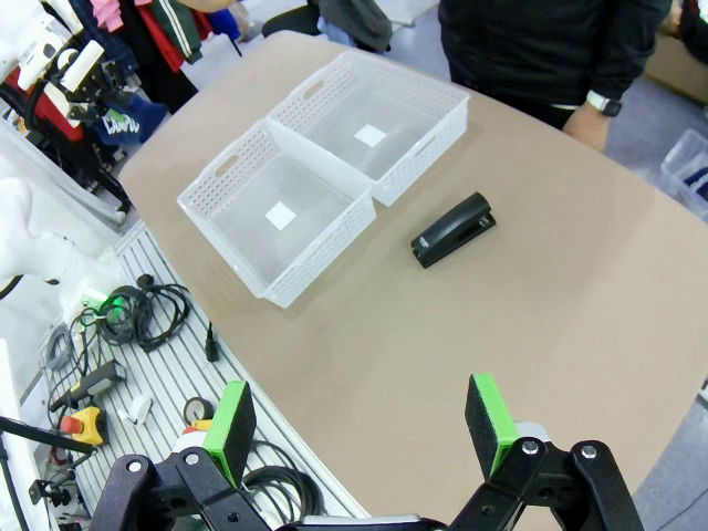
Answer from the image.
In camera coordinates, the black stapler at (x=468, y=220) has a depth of 0.493 meters.
